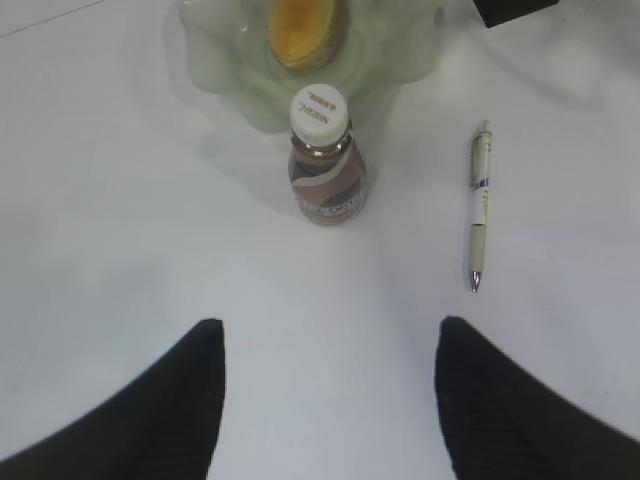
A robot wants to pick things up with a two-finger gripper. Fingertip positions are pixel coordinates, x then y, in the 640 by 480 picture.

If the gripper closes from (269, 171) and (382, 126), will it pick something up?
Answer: Yes

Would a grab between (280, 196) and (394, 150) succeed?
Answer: No

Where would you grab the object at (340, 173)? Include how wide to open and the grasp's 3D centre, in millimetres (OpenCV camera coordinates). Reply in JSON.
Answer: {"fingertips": [[275, 153], [369, 140]], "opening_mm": 56, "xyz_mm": [1, -46, 293]}

